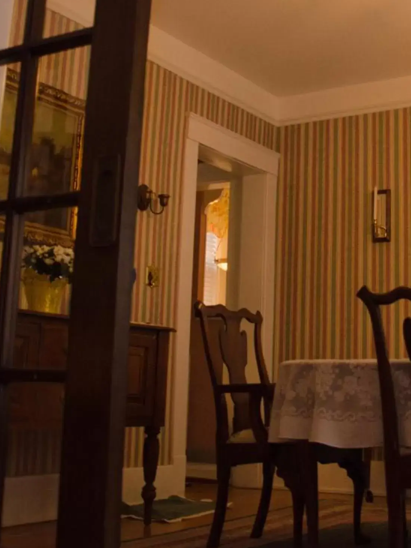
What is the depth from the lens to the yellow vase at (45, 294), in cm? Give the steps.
Edges: (21, 286), (68, 286)
Actual size across the line of sight ≈ 14.9 cm
Size in pixels = 68 − 21 = 47 px
Focal length ≈ 840 px
Distance from the camera = focal length × actual size ÷ size in pixels = 840 × 14.9 ÷ 47 = 266.3 cm
